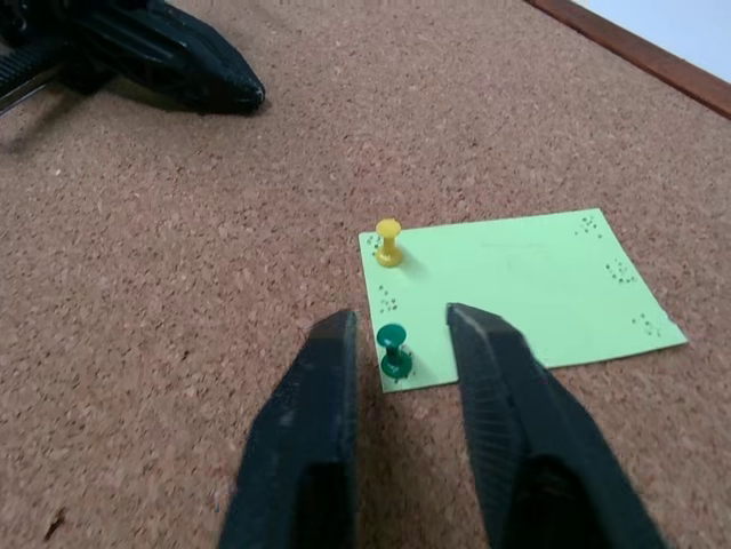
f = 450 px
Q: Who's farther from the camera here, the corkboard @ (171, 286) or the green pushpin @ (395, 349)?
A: I'd go with the corkboard.
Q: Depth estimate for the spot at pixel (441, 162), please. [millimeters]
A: The camera is 155 mm from the spot at pixel (441, 162).
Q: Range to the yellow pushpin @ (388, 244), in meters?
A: Its depth is about 0.124 m.
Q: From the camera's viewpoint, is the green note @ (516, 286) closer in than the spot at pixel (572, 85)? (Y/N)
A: Y
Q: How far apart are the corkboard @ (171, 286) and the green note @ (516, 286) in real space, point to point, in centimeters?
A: Roughly 9.5 cm.
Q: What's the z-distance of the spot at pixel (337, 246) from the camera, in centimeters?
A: 13.3 cm or so.
